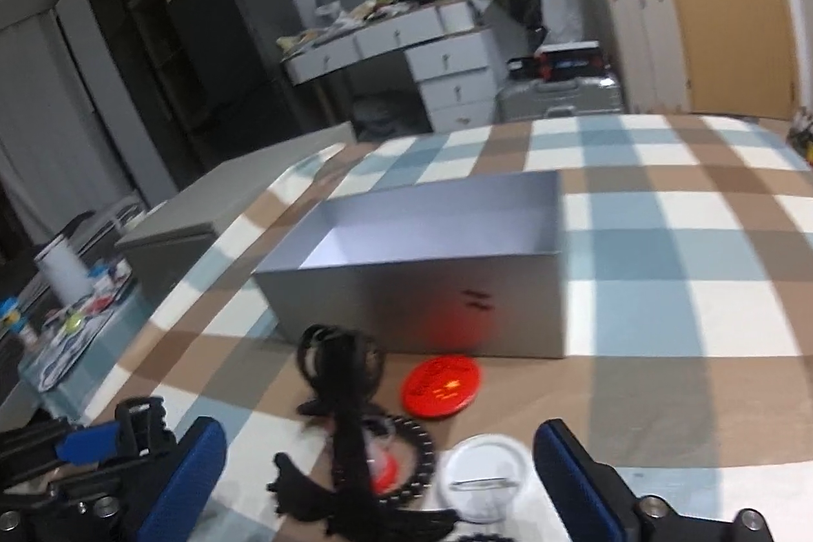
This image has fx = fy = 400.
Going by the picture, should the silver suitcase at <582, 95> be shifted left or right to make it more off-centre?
right

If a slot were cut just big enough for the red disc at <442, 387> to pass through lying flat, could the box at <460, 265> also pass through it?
no

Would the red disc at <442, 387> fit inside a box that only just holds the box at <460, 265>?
yes

